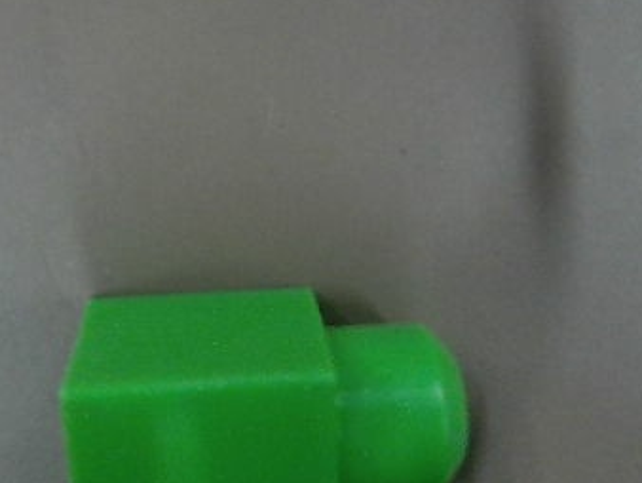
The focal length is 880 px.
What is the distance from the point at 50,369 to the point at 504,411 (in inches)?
3.17

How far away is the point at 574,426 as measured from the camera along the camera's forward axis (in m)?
0.163

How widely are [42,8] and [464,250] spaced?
7.8 centimetres

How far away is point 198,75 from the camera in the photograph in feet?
0.441

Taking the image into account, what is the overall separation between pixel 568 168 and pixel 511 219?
1.2 cm

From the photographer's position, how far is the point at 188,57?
5.25 inches

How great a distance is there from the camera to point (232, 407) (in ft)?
0.393

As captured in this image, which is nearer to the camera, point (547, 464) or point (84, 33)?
point (84, 33)

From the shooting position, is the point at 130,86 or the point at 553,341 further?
the point at 553,341

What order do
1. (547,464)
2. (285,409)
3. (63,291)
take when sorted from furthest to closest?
(547,464)
(63,291)
(285,409)

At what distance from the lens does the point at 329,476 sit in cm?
12.5

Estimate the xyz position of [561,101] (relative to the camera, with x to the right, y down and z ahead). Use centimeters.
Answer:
(3.8, -2.2, 14.2)

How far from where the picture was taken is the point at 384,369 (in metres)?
0.134

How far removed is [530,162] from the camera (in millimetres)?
145

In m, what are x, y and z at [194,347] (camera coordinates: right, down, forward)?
(-0.018, 0.015, 0.128)

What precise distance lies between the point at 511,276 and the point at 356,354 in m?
0.034

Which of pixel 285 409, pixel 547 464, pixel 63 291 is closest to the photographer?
pixel 285 409

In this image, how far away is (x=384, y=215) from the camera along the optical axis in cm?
14.6

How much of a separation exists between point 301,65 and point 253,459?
5.9 centimetres

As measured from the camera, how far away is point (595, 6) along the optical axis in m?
0.137

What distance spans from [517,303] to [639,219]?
0.024m

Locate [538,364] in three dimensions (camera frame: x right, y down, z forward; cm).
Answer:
(3.8, 2.2, 15.8)

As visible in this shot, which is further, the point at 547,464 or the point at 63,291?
the point at 547,464
